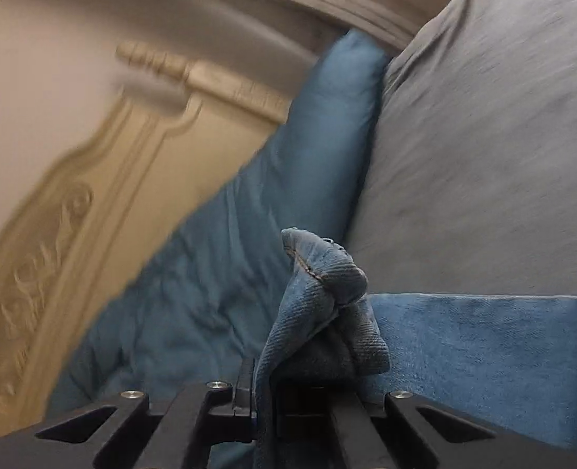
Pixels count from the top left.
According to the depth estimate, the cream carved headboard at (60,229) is 103 centimeters from the camera.
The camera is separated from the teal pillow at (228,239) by 73 centimeters.
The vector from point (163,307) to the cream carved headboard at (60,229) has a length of 57 centimeters.
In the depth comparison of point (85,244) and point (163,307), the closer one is point (163,307).
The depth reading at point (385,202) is 56 centimeters.
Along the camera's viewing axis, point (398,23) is 123 centimeters out.
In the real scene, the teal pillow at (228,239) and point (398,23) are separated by 106 centimeters, point to point.
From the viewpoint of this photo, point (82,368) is 79 centimeters away.
